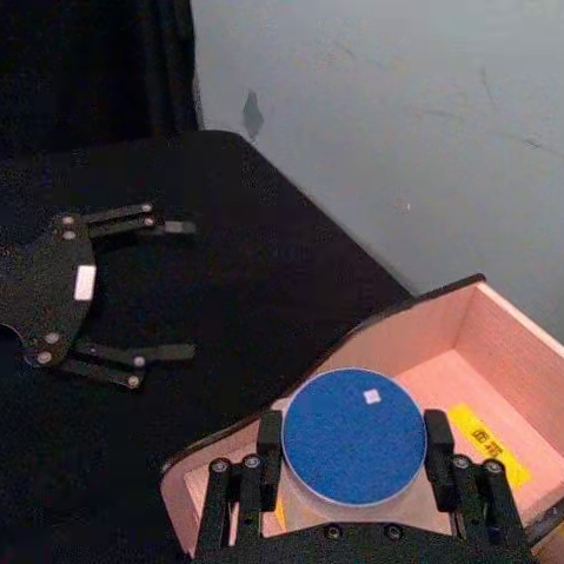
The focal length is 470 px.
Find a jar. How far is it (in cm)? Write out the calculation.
Location: (352, 438)
Endpoints: (282, 451), (425, 443)
Apparent size = √((425 − 282)² + (451 − 443)²) = 143 px
Physical size ≈ 4.5 cm
Distance from the camera = focal length × physical size ÷ apparent size = 470 × 4.5 ÷ 143 = 14.8 cm
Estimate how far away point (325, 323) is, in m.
0.420
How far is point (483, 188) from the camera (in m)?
0.352
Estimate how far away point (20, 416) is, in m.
0.324
